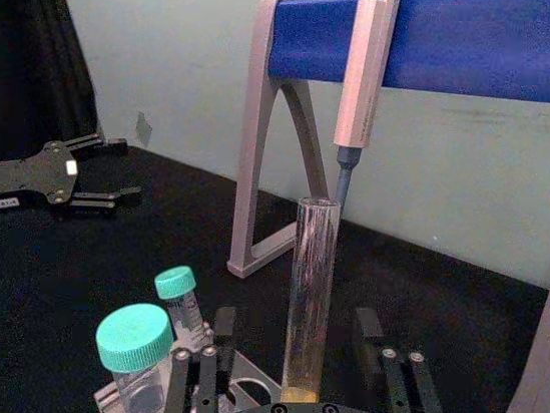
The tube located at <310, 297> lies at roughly 0.171 m from the camera.
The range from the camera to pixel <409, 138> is 0.426 m.
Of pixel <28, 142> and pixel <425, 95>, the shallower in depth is pixel <425, 95>.
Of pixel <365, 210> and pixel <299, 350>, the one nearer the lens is pixel <299, 350>.
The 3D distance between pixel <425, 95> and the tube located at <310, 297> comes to 0.306 m.
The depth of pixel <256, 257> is 0.438 m.
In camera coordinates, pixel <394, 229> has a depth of 0.481 m.
